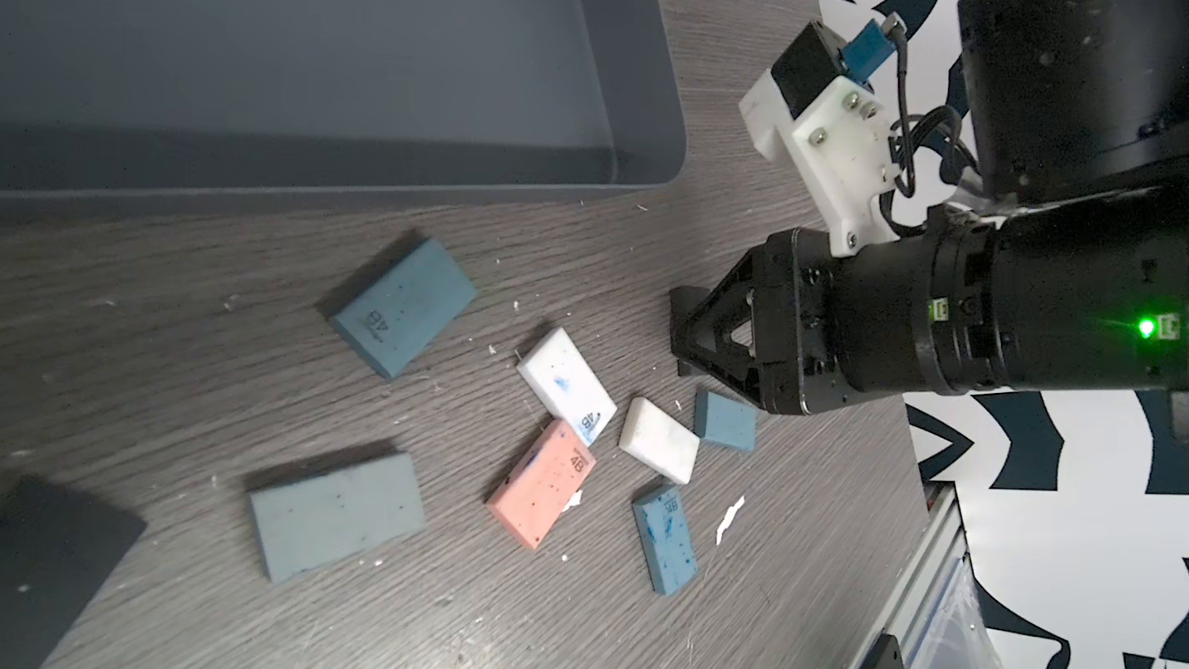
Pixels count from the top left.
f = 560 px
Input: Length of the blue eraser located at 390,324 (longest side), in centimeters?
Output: 4.6 cm
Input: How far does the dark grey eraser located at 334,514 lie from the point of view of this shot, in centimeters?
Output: 16.9 cm
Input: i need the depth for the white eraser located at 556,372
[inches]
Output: 9.3 in
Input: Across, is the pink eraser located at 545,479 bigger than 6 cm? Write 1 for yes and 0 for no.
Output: 0
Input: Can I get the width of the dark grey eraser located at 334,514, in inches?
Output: 1.0 in
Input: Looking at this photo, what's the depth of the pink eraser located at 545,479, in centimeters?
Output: 22.6 cm
